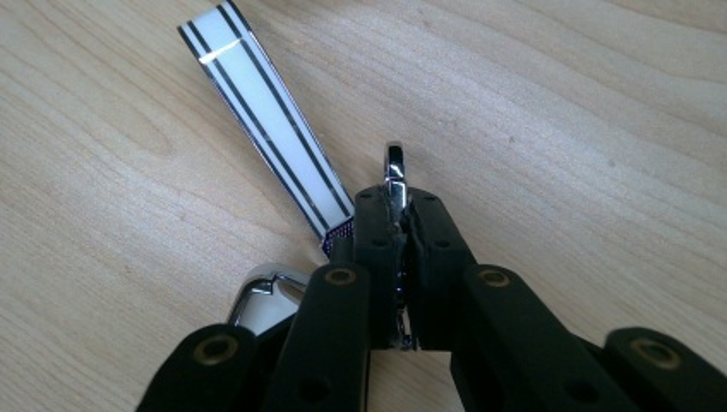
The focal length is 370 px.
[request] What's the length of the vector from the keychain at (266, 121) to the table at (599, 129)? (in meters) Tell me briefly.
[reply] Looks like 0.104 m.
[request] Tell me the distance from the viewpoint to the table at (599, 129). (in meters) Tell me briefly.
[reply] The camera is 0.119 m from the table at (599, 129).
[request] distance camera the keychain at (266, 121)
(in meters) Tell me briefly.
[reply] The keychain at (266, 121) sits about 0.109 m away.
[request] depth from camera for the point at (439, 78)
(in meters) Tell me briefly.
[reply] 0.119 m, roughly.
[request] In terms of depth, which comes first from the camera: the point at (659, 91) or the silver clasp at (258, 297)? Tell me briefly.
[reply] The silver clasp at (258, 297).
